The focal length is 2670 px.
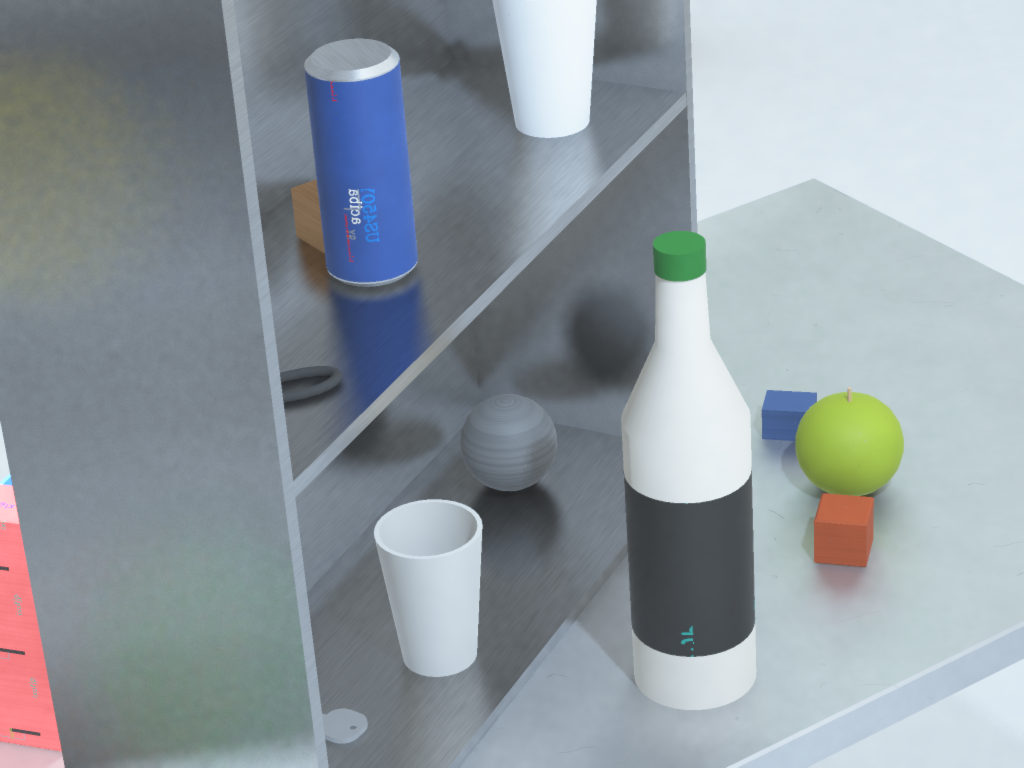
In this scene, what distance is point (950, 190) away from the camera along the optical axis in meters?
4.346

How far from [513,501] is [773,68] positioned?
3096 millimetres

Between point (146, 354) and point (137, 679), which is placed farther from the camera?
point (137, 679)

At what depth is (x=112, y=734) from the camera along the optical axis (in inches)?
58.65

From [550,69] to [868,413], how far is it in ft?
1.095

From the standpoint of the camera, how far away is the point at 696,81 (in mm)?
4792

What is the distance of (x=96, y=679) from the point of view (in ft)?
4.833

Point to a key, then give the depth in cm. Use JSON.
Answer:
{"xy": [343, 725], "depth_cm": 161.6}

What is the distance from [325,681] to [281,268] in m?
0.276

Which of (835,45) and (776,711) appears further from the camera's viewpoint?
(835,45)

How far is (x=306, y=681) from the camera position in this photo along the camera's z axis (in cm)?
139.8

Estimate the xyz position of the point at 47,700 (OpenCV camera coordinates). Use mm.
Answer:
(-281, 192, 1615)

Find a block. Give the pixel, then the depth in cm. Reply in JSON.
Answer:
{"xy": [784, 413], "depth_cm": 188.4}

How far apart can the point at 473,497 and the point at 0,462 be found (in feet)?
6.804

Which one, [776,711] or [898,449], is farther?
[898,449]

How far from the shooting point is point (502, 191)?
5.327ft

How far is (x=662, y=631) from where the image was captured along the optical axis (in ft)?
5.270

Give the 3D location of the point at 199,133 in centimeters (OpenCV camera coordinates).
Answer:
(-14.7, -11.8, 125.2)

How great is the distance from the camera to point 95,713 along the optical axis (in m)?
1.487
